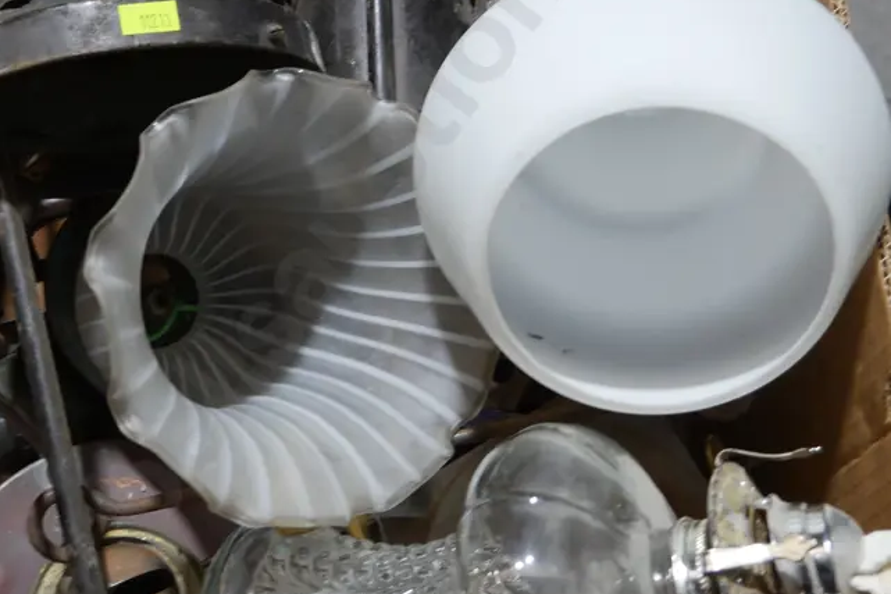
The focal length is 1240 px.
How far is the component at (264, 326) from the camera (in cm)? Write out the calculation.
Endpoints: (284, 70), (284, 528)
Actual size ≈ 18.1 cm
Size in the image = 528 - 70 = 458 px
Depth = focal length * actual size / size in the image = 1240 * 18.1 / 458 = 49.0 cm
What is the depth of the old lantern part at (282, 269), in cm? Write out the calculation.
Endpoints: (288, 70), (288, 529)
Actual size ≈ 18.2 cm
Size in the image = 529 - 70 = 459 px
Depth = focal length * actual size / size in the image = 1240 * 18.2 / 459 = 49.2 cm
